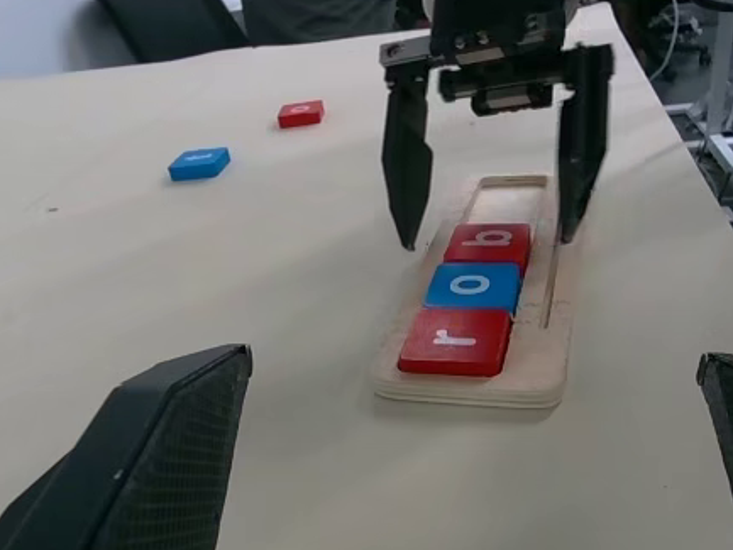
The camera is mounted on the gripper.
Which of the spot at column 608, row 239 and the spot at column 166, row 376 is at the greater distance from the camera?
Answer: the spot at column 608, row 239
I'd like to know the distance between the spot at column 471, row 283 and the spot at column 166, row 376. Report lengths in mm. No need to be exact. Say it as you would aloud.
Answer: one hundred sixty-two millimetres
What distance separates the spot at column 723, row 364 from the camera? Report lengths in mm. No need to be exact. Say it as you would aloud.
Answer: ninety-one millimetres
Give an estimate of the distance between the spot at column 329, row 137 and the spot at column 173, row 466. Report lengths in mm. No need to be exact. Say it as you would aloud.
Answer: three hundred ninety-seven millimetres
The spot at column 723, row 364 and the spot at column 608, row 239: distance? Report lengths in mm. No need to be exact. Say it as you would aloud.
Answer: one hundred eighty-six millimetres
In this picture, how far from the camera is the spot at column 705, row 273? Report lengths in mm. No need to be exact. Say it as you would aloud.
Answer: two hundred thirty-nine millimetres
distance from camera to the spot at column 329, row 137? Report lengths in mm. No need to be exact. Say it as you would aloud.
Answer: four hundred fifty-four millimetres
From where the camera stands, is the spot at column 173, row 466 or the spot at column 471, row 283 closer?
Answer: the spot at column 173, row 466
